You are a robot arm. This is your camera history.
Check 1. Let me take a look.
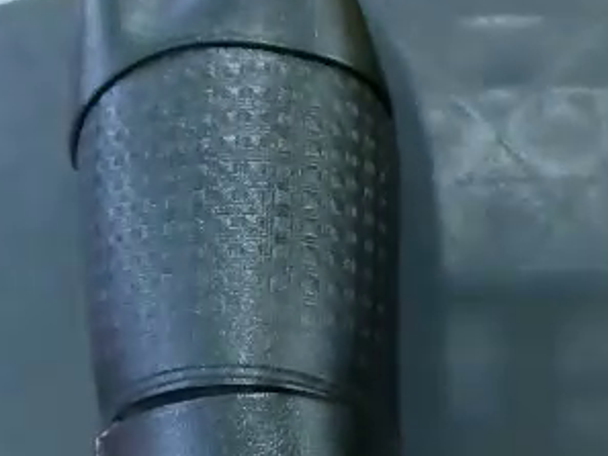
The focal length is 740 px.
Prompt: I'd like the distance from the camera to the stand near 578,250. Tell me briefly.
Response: Depth: 266mm.

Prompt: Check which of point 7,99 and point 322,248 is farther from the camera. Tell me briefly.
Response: The farther one is point 7,99.

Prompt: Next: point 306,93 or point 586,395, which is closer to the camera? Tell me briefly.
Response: Point 306,93, by the look of it.

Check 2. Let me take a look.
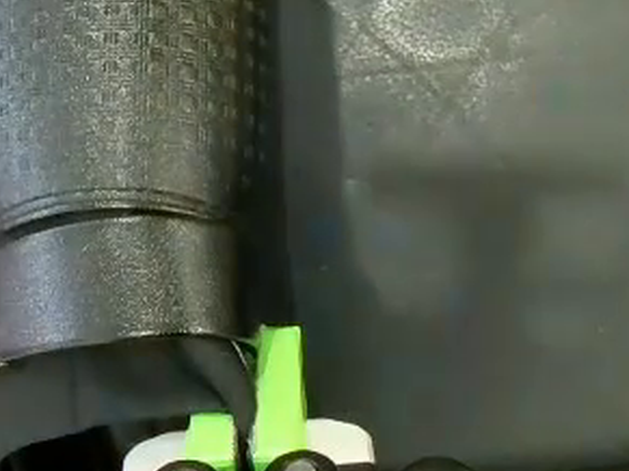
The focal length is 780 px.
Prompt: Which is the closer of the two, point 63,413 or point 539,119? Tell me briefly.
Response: Point 63,413 is closer.

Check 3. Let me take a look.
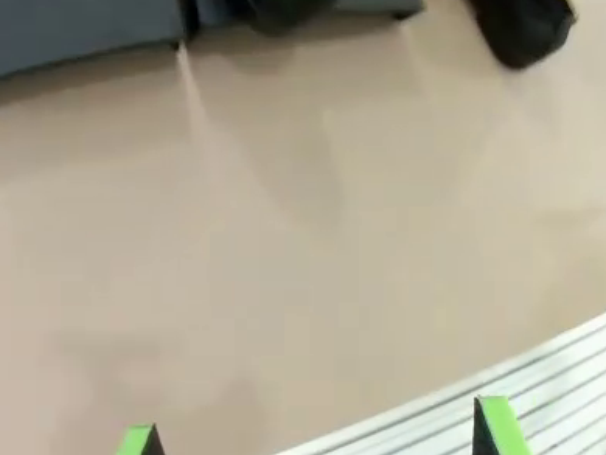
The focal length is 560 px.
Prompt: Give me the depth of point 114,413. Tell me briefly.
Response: About 410mm.

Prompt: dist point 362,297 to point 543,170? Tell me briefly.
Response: The distance is about 257mm.

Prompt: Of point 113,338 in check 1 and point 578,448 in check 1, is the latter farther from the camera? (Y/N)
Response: Y.

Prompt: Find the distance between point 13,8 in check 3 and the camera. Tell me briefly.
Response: Depth: 380mm.

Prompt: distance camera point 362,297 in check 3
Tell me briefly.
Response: 485mm.

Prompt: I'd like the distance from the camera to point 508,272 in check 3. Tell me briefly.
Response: Depth: 531mm.

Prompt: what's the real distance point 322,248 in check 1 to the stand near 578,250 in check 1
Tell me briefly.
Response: It comes to 156mm.

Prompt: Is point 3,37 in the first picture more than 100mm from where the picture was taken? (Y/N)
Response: Y.

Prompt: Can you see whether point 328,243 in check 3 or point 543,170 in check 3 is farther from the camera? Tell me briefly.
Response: It's point 543,170 in check 3.

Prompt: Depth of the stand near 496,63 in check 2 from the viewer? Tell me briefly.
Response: About 239mm from the camera.

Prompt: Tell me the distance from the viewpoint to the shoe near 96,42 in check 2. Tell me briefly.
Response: About 132mm from the camera.

